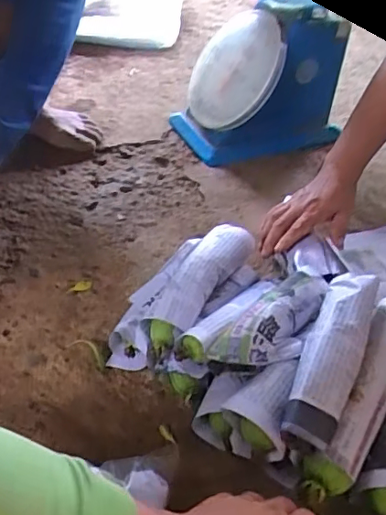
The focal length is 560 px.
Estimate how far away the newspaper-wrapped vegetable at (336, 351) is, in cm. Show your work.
Edge pixels: (360, 275), (305, 441)
Real size ≈ 17.5 cm
Size in pixels = √((360 − 305)² + (441 − 275)²) = 175 px
Depth = focal length × real size / size in pixels = 560 × 17.5 / 175 = 56.0 cm
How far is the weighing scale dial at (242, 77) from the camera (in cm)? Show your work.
Edge pixels: (269, 12), (206, 128)
Real size ≈ 23.8 cm
Size in pixels = √((269 − 206)² + (128 − 12)²) = 132 px
Depth = focal length × real size / size in pixels = 560 × 23.8 / 132 = 101.0 cm
